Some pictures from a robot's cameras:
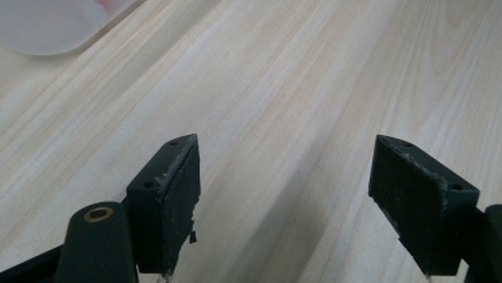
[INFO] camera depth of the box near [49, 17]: 11.2 cm
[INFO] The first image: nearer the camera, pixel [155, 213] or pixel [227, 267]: pixel [155, 213]
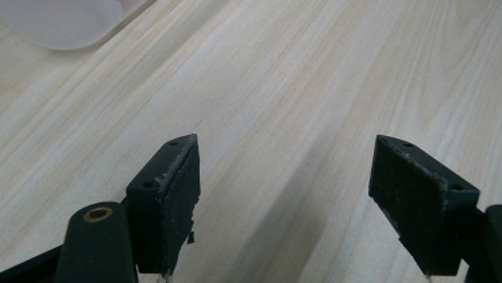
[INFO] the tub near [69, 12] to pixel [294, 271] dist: 13.6 cm
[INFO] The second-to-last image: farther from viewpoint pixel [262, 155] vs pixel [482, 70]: pixel [482, 70]
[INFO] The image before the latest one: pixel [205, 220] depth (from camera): 11.9 cm
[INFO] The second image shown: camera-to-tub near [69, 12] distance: 11.7 cm
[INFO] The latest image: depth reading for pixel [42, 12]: 11.2 cm
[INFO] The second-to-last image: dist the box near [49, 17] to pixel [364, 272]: 15.9 cm
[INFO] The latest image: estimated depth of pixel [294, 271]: 11.6 cm
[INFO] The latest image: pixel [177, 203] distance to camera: 7.6 cm
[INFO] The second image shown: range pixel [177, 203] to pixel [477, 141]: 15.4 cm
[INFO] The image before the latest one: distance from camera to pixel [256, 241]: 11.8 cm
